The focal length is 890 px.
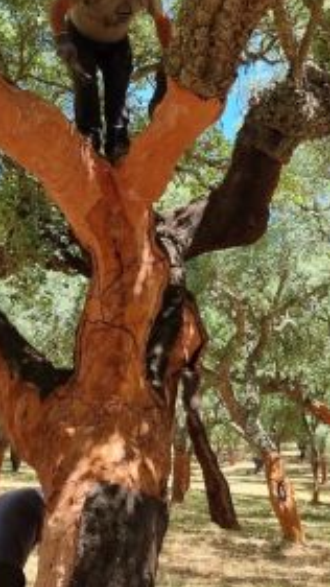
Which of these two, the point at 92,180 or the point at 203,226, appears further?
the point at 203,226

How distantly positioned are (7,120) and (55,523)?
2086mm

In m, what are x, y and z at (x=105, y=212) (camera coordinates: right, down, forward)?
(-0.33, -0.45, 4.90)

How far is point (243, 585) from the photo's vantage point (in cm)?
1162

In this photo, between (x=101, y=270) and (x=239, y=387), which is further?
(x=239, y=387)

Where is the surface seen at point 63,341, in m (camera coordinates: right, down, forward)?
(-2.57, 1.19, 22.66)

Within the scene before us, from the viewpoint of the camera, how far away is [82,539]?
4.53 meters

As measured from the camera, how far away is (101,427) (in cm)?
484

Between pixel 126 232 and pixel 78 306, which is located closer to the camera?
pixel 126 232

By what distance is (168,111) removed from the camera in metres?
4.64

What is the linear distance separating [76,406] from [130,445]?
378 mm

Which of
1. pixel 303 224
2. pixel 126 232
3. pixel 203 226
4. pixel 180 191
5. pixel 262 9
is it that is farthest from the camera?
pixel 303 224

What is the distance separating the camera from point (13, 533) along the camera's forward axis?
17.8ft

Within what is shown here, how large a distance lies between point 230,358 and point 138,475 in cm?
1492

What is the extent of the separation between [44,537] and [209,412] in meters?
27.4

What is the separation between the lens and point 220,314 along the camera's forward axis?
22684 millimetres

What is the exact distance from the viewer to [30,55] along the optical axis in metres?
9.64

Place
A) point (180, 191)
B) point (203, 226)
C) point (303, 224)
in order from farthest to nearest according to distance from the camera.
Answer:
point (303, 224)
point (180, 191)
point (203, 226)

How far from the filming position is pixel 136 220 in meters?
4.98

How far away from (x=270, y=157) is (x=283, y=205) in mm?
12042

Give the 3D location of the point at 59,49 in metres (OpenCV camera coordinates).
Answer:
(-0.59, -1.37, 4.83)

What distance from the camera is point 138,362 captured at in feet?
16.5

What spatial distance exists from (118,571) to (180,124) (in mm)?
2285
